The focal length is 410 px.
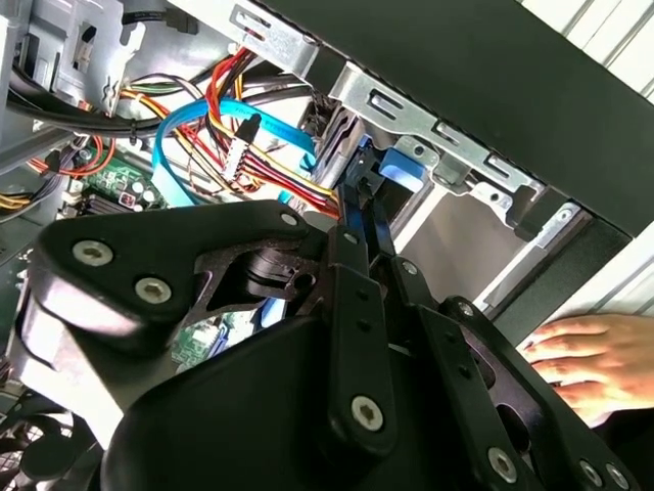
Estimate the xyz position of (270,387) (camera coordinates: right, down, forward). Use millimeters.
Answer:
(-10, 25, 70)

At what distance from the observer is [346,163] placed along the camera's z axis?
163 mm

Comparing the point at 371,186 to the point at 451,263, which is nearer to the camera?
the point at 371,186

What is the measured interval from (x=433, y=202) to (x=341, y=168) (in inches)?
1.55

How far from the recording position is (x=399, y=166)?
0.483ft

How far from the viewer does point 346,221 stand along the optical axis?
0.136m

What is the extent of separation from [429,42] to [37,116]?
0.193m

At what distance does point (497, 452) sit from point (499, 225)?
159 mm

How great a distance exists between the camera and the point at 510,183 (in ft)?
0.470

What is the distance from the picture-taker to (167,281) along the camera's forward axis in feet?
0.242

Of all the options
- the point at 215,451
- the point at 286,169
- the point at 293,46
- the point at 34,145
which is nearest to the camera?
the point at 215,451

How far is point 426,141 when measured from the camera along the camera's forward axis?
148 mm

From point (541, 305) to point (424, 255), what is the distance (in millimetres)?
126

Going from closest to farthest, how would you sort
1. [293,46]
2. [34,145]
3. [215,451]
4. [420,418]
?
[215,451] < [420,418] < [293,46] < [34,145]

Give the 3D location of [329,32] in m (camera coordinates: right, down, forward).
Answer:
(0.001, -0.061, 0.116)

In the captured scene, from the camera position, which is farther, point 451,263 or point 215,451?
point 451,263

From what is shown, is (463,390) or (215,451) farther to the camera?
(463,390)

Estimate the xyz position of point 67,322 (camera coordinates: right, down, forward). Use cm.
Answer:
(-4.3, 1.3, 6.8)

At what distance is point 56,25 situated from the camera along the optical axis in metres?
0.259

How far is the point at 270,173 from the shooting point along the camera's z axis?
0.152 m

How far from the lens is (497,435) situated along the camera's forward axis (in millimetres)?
73

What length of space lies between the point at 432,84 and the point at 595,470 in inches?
4.15

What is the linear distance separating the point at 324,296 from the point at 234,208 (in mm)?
33
